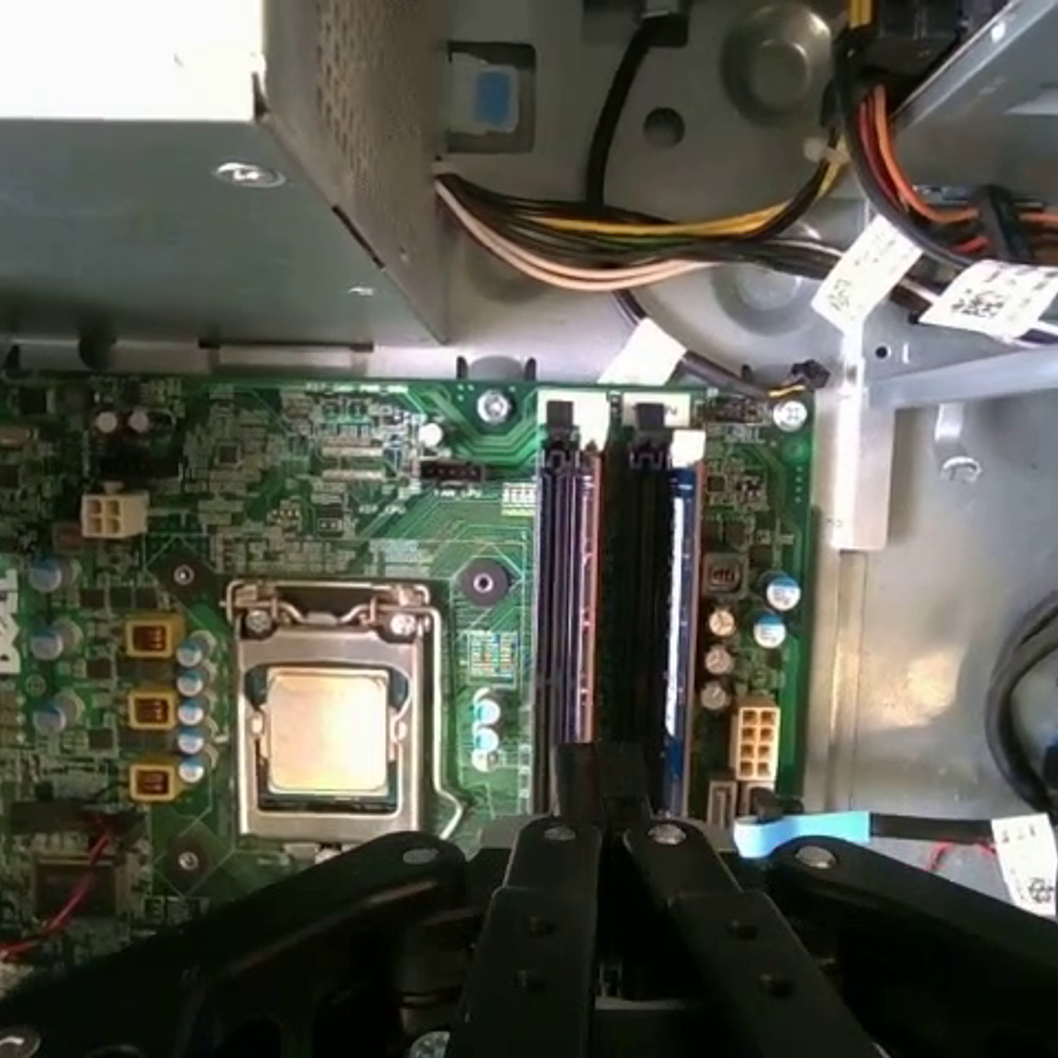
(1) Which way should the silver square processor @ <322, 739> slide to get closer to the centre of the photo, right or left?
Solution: right
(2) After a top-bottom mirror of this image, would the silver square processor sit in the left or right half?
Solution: left
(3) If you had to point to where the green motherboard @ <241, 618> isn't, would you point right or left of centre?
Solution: right
